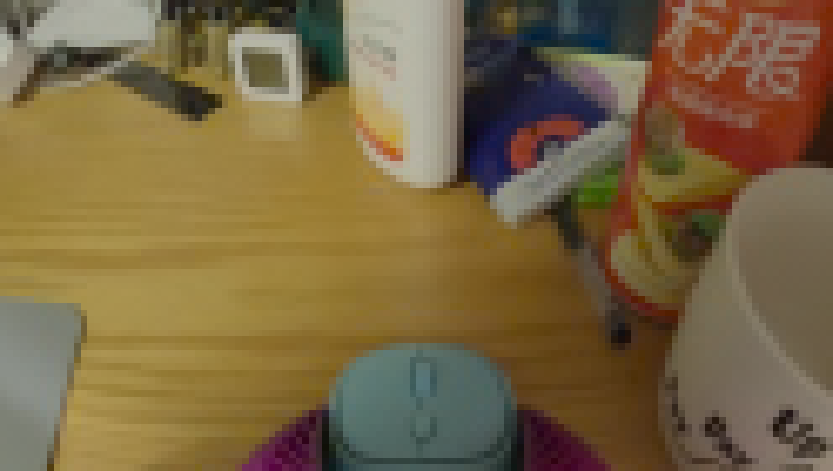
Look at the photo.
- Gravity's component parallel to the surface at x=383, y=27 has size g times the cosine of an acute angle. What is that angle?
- 3 deg
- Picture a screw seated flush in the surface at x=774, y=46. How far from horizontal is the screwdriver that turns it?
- 0 deg
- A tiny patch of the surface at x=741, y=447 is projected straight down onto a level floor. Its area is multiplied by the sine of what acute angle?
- 4 deg
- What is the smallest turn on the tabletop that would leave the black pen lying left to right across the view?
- 77 deg
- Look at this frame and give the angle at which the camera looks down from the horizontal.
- 48 deg
